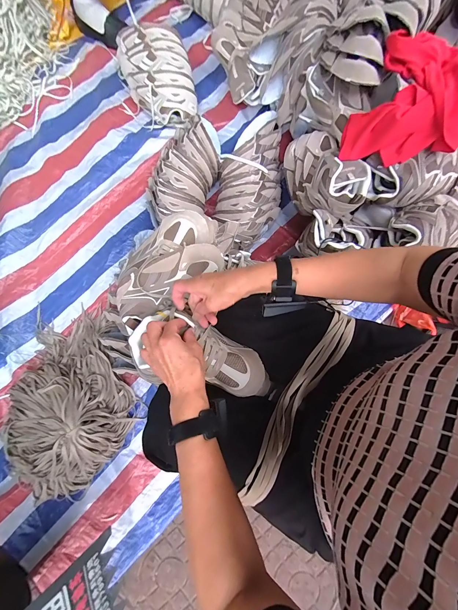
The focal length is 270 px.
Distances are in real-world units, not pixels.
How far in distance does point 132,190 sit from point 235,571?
3.088ft

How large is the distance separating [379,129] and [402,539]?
0.675 meters

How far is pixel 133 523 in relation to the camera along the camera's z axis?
712 millimetres

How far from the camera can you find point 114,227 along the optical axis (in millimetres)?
855

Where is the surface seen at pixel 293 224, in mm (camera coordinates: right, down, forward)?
(211, -263, 876)

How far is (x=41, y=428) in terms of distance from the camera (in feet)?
2.088

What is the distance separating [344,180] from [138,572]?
112.4 cm

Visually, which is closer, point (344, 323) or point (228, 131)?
point (344, 323)

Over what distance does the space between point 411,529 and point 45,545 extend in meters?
0.963

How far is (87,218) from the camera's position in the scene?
85.4 centimetres

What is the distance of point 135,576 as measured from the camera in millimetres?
703

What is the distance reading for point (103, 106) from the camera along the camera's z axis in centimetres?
89.7

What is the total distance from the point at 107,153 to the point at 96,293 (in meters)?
0.464

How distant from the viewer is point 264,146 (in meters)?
0.751

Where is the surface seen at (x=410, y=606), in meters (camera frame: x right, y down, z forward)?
(0.105, 0.174, 0.154)

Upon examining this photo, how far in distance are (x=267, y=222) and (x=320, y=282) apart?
1.539 ft

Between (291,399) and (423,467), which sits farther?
(291,399)

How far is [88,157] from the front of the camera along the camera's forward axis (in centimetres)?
87.6

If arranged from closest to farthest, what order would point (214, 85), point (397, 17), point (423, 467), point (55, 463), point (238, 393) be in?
point (423, 467) → point (238, 393) → point (397, 17) → point (55, 463) → point (214, 85)

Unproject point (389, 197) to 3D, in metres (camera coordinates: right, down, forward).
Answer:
(0.363, -0.245, 0.604)

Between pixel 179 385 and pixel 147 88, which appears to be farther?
pixel 147 88

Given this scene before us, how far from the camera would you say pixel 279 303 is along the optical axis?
0.420 meters

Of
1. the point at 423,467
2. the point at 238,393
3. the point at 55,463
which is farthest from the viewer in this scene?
the point at 55,463
